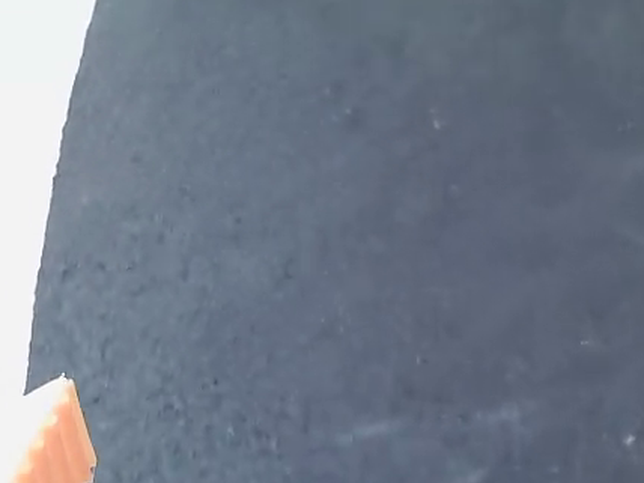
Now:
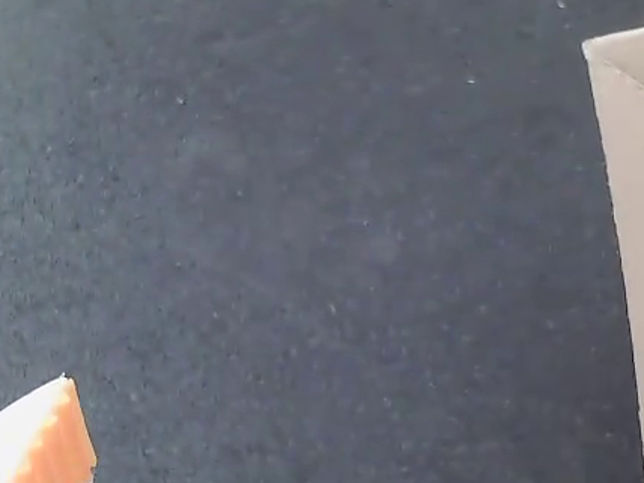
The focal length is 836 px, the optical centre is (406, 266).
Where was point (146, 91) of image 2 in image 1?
[598, 116]
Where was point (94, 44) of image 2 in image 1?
[549, 73]
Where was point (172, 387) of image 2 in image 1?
[616, 338]
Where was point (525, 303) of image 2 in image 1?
out of view
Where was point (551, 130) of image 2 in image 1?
out of view
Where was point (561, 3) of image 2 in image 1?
out of view
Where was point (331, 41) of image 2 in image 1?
out of view
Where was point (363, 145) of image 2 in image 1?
out of view
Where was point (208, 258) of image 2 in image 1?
out of view
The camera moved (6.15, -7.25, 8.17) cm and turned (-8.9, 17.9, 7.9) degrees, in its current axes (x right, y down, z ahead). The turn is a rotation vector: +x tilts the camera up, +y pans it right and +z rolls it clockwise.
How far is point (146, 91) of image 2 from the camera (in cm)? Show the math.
Same point in image 1: (598, 116)
Lens distortion: too large to triangulate
Depth by eye ≈ 32.1 cm
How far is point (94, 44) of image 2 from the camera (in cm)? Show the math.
Same point in image 1: (549, 73)
Lens distortion: too large to triangulate
Depth by eye ≈ 32.8 cm
